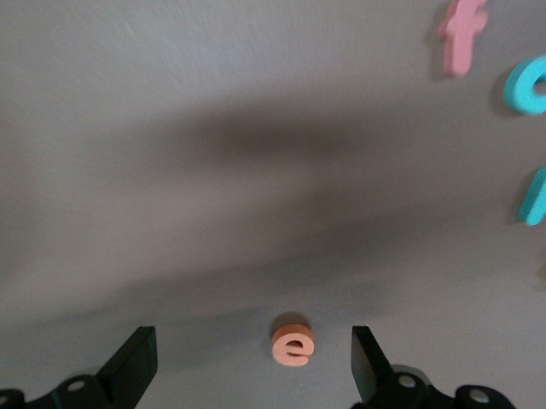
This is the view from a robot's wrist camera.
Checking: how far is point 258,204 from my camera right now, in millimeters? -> It's about 167 millimeters away.
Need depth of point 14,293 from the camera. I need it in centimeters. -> 17.3 centimeters.
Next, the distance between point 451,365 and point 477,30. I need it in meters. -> My estimate is 0.200 meters.
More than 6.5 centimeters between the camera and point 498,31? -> Yep.
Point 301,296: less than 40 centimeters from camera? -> Yep.
